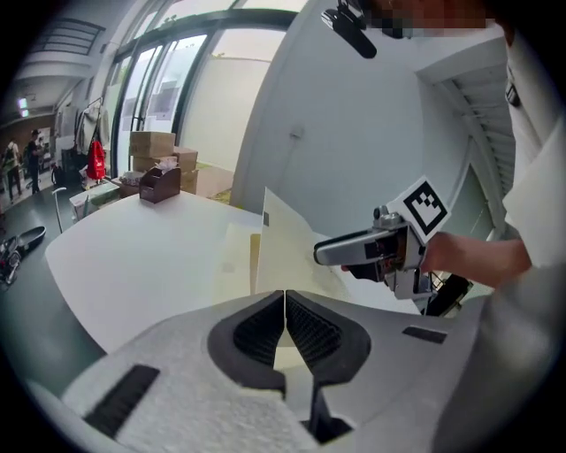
Where along the depth axis is the point at x=218, y=108, counting from the camera?
A) 102.6 centimeters B) 20.9 centimeters C) 35.5 centimeters D) 60.3 centimeters
A) 102.6 centimeters
How far apart, point to point, are the point at x=291, y=196 and the point at x=206, y=281?
A) 42.4 centimeters B) 437.4 centimeters C) 92.3 centimeters D) 200.9 centimeters
C) 92.3 centimeters
Tell me: the point at x=276, y=135 or the point at x=222, y=112, which is nearer the camera?
A) the point at x=222, y=112 B) the point at x=276, y=135
B) the point at x=276, y=135
please estimate depth for the point at x=291, y=196
A) 68.7 centimeters B) 106.7 centimeters
B) 106.7 centimeters
Is the separation between the point at x=299, y=163 and the camera under 240 centimeters?
A) Yes B) No
A) Yes
In this picture, how far from the camera is the point at x=291, y=118?
A) 81.1 centimeters B) 126.3 centimeters
A) 81.1 centimeters
Compute the depth of the point at x=206, y=281 in camera coordinates.
A) 12.3 centimeters B) 6.3 centimeters C) 47.2 centimeters D) 24.1 centimeters
D) 24.1 centimeters
